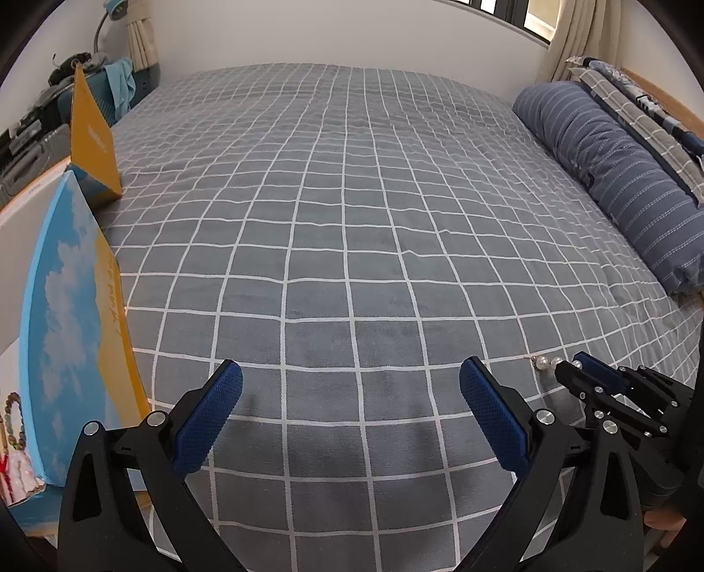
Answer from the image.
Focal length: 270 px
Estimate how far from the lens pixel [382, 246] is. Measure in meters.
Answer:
0.246
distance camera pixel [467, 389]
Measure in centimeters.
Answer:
10.4
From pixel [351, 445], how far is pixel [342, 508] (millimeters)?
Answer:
41
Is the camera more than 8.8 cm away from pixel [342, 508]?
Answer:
Yes
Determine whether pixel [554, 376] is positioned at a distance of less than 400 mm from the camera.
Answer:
Yes
